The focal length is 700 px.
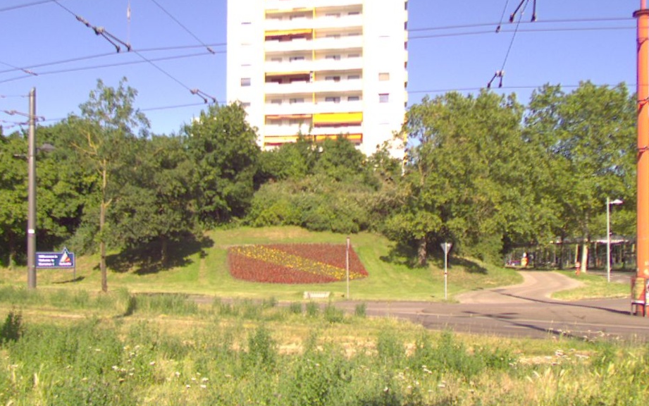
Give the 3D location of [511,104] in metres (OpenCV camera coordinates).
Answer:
(19.84, -10.11, 77.92)

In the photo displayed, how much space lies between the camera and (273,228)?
54.3 meters

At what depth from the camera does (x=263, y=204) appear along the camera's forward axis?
178 ft

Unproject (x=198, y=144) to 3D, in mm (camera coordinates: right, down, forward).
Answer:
(-9398, -4157, 51952)

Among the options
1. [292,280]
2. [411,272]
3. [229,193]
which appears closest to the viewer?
[292,280]

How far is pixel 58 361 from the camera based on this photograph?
7.59 m

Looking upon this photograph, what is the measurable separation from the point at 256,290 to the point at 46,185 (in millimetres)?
22223

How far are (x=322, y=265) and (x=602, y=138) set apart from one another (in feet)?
124

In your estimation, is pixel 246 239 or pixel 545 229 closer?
pixel 246 239

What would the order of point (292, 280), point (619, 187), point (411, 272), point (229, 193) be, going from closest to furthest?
point (292, 280), point (411, 272), point (229, 193), point (619, 187)

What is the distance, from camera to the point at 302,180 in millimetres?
59592

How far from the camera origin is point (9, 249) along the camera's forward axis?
53.8 m

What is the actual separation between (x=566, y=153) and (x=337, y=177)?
34.1m

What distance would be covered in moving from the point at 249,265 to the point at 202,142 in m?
10.6

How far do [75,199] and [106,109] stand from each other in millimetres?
31024

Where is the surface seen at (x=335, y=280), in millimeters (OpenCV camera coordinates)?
(607, 4659, 43317)

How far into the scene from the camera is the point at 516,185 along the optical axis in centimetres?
7257

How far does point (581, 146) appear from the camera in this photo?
73624 millimetres

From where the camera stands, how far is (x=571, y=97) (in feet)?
258

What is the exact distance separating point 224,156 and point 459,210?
57.2 feet

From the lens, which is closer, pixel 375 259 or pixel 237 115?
pixel 375 259

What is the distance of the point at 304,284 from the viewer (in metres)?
42.2
